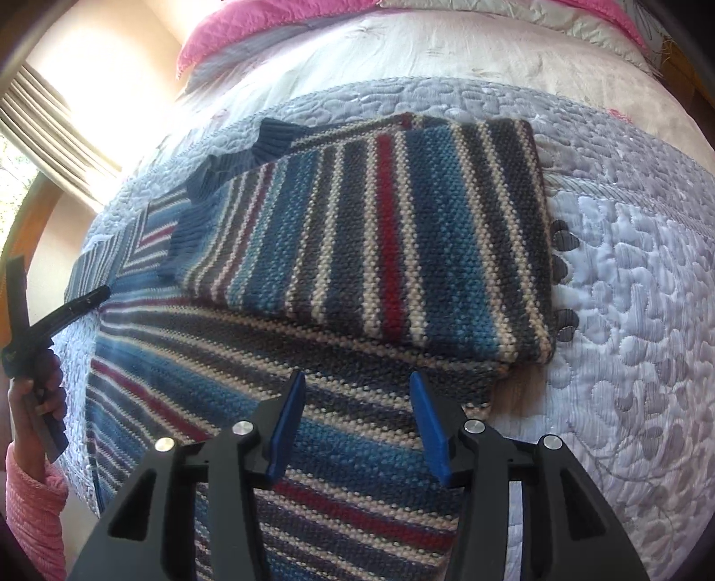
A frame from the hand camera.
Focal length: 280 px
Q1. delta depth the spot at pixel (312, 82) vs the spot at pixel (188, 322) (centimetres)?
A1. Subtracting the depth of the spot at pixel (188, 322) from that of the spot at pixel (312, 82) gives 9.3 centimeters.

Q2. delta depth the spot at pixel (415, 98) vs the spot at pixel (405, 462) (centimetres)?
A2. Subtracting the depth of the spot at pixel (405, 462) from that of the spot at pixel (415, 98) gives 8.6 centimeters.

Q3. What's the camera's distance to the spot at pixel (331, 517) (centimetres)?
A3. The depth of the spot at pixel (331, 517) is 11.9 centimeters.

